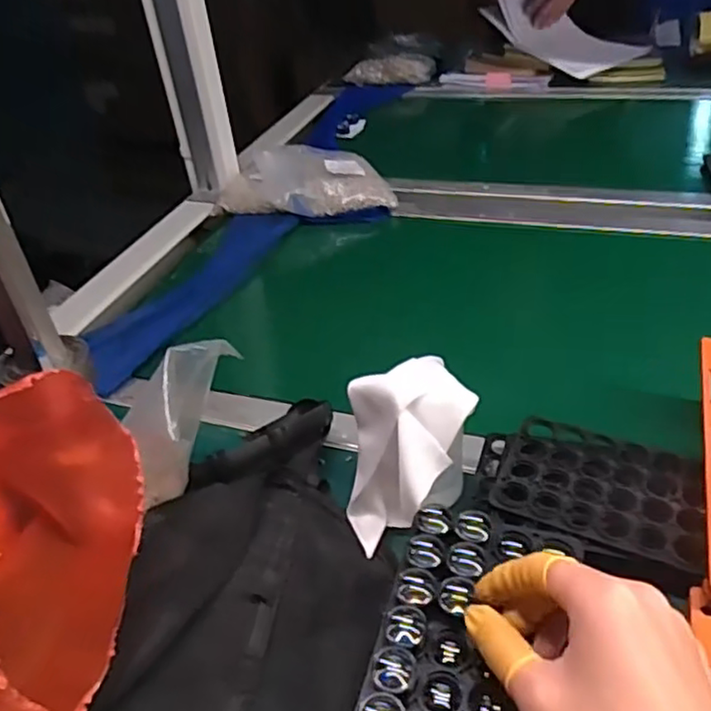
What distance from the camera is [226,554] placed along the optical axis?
46.6 centimetres

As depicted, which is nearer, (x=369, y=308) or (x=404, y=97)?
(x=369, y=308)

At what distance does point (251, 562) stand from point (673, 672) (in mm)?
283

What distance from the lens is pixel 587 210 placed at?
883 millimetres

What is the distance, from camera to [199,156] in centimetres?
103.8

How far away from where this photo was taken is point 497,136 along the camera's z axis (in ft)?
4.74

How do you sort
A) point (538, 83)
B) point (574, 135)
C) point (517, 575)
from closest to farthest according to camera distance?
point (517, 575), point (538, 83), point (574, 135)

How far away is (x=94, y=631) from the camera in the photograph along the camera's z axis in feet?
1.34

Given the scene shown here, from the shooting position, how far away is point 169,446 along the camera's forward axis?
50.3 cm

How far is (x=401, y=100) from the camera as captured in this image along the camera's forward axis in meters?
1.33

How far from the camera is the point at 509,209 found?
911mm

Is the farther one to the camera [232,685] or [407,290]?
[407,290]

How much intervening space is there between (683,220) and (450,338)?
355 millimetres

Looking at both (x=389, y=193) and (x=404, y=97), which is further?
(x=404, y=97)

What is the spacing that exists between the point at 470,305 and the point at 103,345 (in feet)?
1.75

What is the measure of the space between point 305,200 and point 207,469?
0.49m

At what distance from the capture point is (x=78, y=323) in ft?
2.54

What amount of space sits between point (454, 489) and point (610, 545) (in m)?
0.12

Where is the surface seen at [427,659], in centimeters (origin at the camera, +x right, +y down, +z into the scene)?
(3.7, 15.5, 33.8)

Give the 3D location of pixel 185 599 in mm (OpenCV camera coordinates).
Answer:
(-112, 161, 437)

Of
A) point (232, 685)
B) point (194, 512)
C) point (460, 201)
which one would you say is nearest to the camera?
point (232, 685)

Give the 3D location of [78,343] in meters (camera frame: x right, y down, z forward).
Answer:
(-0.286, -0.012, 0.684)

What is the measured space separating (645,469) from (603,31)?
125.7 cm
